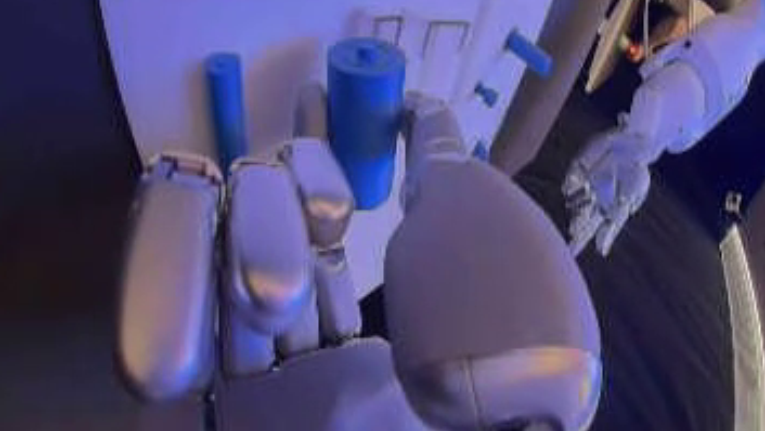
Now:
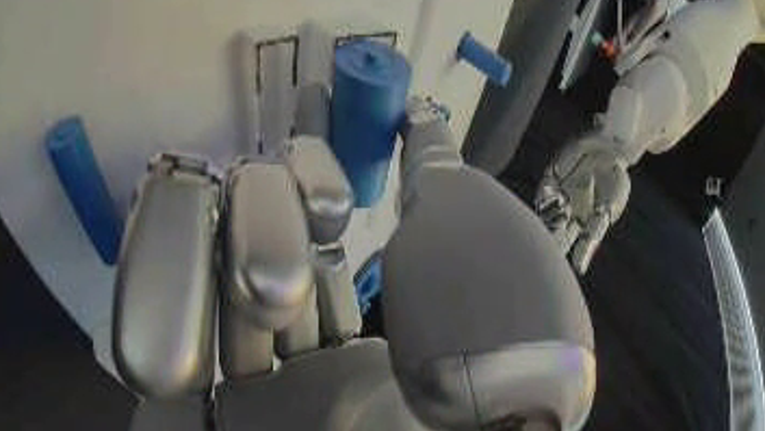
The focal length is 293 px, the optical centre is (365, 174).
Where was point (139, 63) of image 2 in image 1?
[286, 19]
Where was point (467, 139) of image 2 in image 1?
[503, 125]
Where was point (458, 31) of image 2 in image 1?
[508, 25]
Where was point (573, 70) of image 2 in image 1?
[600, 71]
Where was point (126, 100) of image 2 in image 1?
[270, 48]
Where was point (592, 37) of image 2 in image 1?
[620, 41]
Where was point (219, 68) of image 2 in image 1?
[341, 33]
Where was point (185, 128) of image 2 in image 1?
[308, 79]
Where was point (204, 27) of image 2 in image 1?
out of view
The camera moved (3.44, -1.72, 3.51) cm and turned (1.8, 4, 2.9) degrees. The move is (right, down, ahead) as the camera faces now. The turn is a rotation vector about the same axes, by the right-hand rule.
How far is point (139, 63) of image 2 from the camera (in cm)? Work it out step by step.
In image 1: (286, 19)
Lens distortion: too large to triangulate
Depth by eye: about 8.3 cm
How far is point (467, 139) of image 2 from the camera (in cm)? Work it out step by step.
In image 1: (503, 125)
Lens distortion: too large to triangulate
Depth by eye: about 36.7 cm
